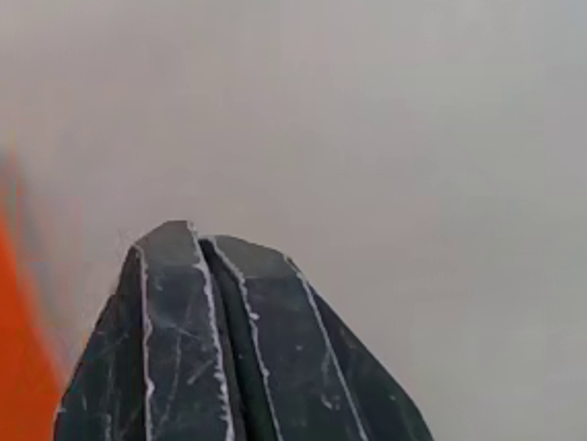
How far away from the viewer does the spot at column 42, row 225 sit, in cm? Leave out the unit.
12.1
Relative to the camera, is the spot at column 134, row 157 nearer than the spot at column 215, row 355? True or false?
False.
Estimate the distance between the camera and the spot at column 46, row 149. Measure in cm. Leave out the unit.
12.7
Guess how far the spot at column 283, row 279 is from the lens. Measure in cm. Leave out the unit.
7.8
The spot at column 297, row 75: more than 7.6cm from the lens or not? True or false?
True.
